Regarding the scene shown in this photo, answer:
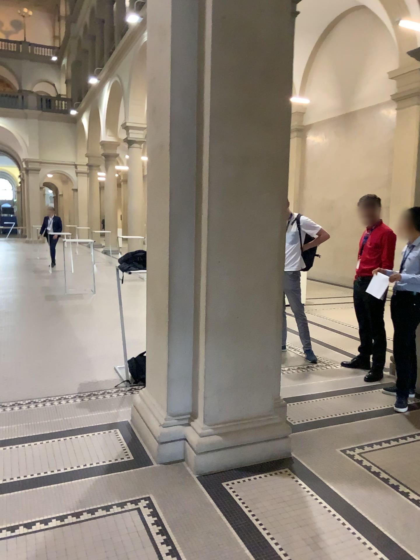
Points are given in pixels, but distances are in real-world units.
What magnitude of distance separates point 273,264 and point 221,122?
1004 millimetres

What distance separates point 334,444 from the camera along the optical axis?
331 cm

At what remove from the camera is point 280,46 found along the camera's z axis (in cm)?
304

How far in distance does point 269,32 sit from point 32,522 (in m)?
3.11

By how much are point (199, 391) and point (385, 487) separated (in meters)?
1.25

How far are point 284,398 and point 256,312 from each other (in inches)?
56.0

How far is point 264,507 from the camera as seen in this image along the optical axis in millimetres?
2572

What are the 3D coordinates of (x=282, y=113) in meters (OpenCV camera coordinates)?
(0.50, -1.09, 3.17)

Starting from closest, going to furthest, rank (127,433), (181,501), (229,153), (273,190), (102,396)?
(181,501), (229,153), (273,190), (127,433), (102,396)

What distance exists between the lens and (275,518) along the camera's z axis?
2.49m

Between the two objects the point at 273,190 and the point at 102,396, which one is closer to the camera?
the point at 273,190

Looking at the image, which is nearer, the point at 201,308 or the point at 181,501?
the point at 181,501

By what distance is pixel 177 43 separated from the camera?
294 centimetres

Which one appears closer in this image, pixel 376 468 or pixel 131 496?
pixel 131 496

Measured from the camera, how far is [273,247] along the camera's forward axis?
3.20m

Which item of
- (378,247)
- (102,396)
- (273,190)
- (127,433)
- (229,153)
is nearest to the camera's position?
(229,153)

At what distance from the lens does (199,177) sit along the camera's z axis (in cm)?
292

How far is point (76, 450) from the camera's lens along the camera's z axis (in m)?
3.16

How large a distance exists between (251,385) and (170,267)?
960 mm

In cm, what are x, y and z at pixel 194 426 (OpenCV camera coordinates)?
(-10, 101, 309)

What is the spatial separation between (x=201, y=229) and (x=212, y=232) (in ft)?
0.27

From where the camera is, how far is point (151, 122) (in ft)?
10.6

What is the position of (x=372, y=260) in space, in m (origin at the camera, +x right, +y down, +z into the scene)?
(1.64, -0.14, 4.69)
